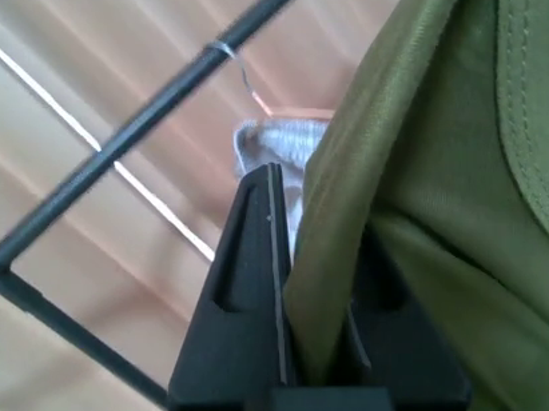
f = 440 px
Operator: Depth to the surface at (26, 6), please. [cm] Digits only.
Robot: 47.3
Operator: Estimate the real-world distance between the surface at (130, 111) and the surface at (163, 256). [cm] Digits only.
Robot: 20.9
Operator: What's the range from the camera to the surface at (247, 63) in cm? Digits only.
Robot: 60.0
Operator: How far into the scene is the surface at (56, 391), counting from the camera in cm? Digits only.
Robot: 62.0
Operator: depth from camera for the surface at (22, 46)
[cm] Digits only.
Robot: 48.3
Operator: For this image, determine the depth of the surface at (301, 8). [cm] Digits only.
Robot: 58.8
